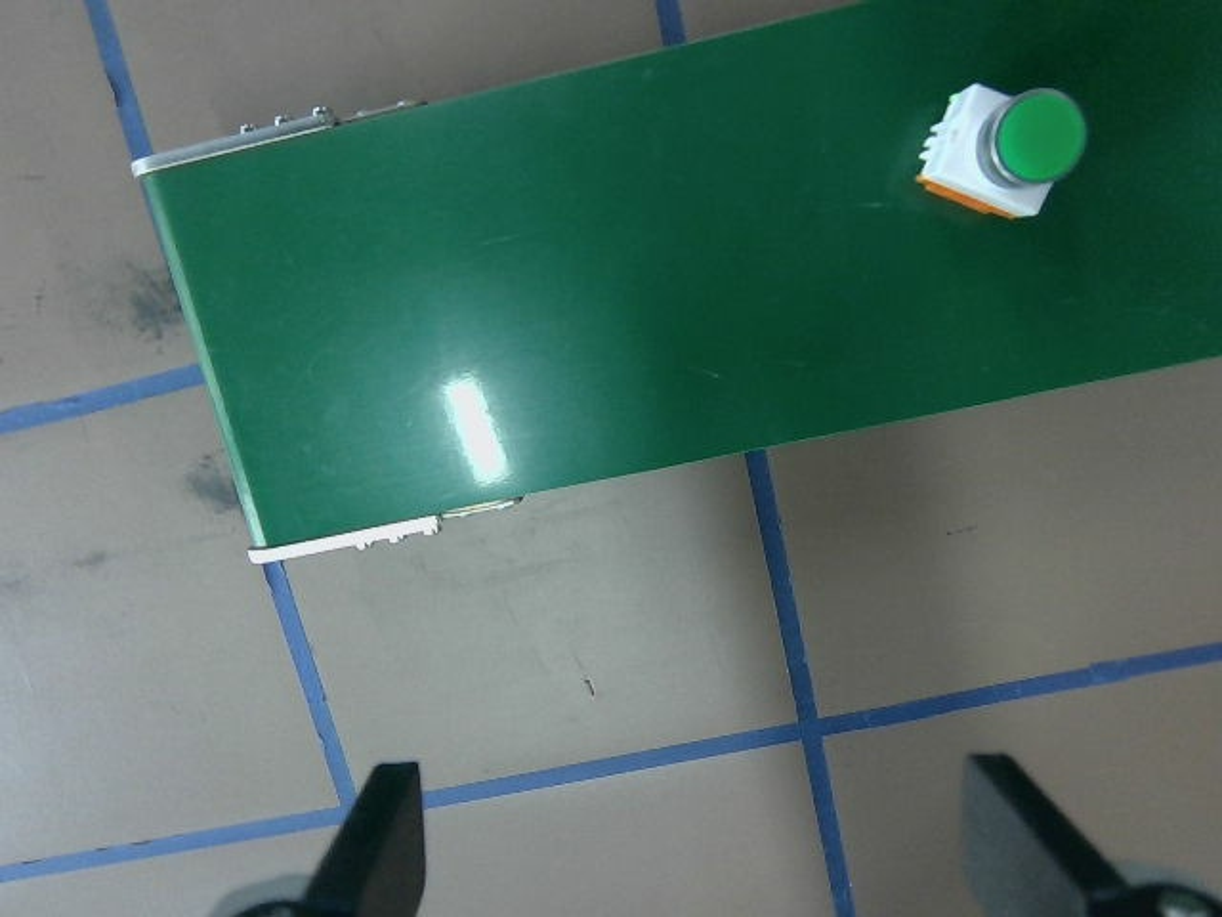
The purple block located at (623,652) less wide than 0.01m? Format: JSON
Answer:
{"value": null}
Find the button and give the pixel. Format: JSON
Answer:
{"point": [1009, 149]}
